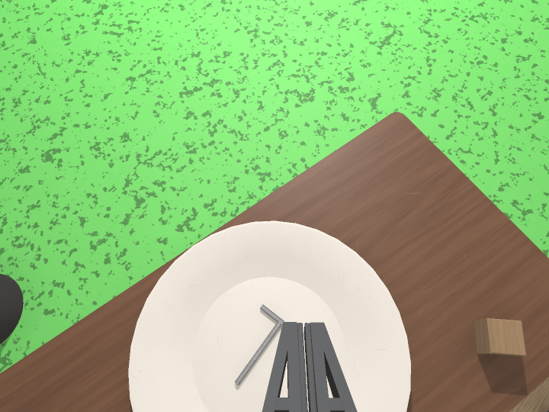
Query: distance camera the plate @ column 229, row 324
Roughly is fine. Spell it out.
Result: three hundred ninety-three millimetres
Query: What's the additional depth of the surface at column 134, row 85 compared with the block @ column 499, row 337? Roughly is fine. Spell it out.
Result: one hundred seventy-one millimetres
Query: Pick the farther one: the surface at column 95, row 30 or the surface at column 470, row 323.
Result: the surface at column 95, row 30
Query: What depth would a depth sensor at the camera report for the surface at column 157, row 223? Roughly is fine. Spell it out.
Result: four hundred forty-four millimetres
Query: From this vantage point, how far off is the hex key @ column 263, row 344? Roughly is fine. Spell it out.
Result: three hundred seventy-nine millimetres
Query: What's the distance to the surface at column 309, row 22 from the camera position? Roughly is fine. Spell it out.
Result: five hundred thirty-eight millimetres
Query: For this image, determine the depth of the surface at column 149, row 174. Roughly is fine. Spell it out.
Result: four hundred sixty-eight millimetres
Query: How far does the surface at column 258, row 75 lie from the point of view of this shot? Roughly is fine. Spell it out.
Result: five hundred eleven millimetres
